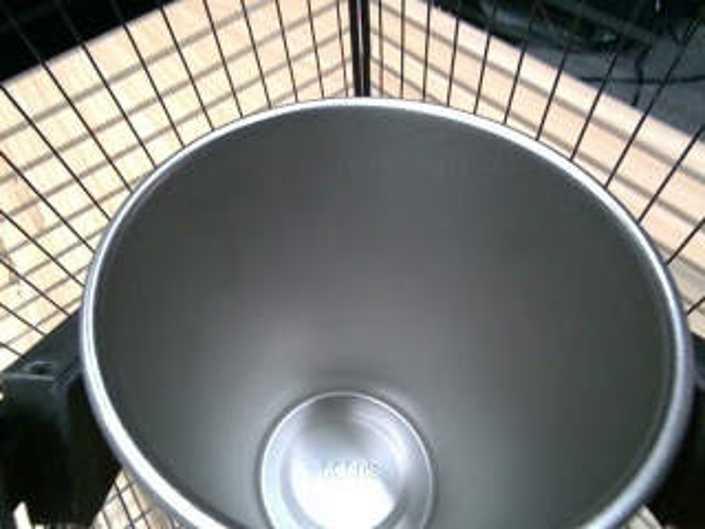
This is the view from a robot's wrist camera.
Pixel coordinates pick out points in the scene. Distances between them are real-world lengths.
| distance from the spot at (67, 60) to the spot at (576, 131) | 37.6 cm. |
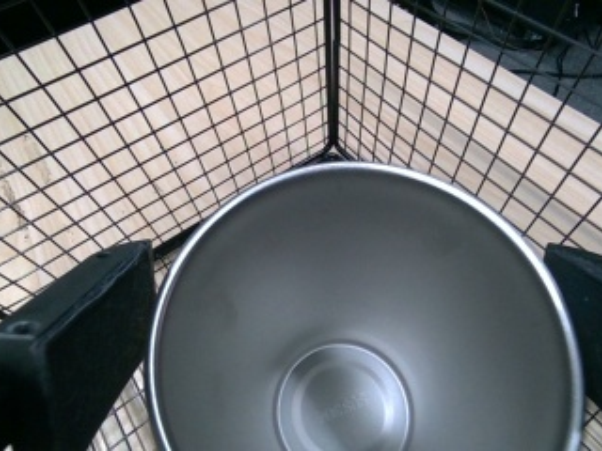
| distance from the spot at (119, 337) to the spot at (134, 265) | 1.3 cm. |
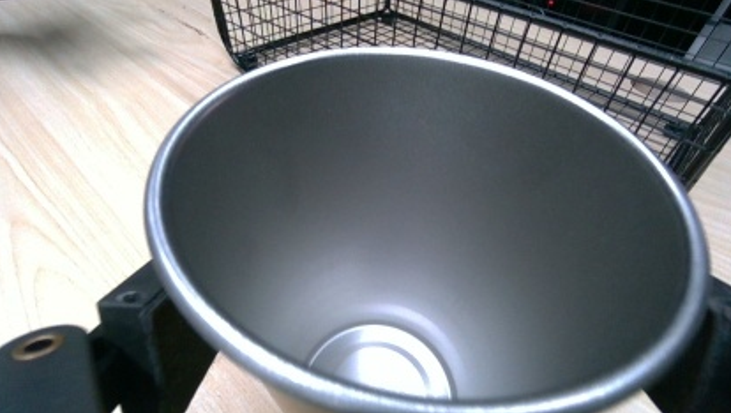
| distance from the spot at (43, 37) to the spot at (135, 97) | 15.3 cm. |
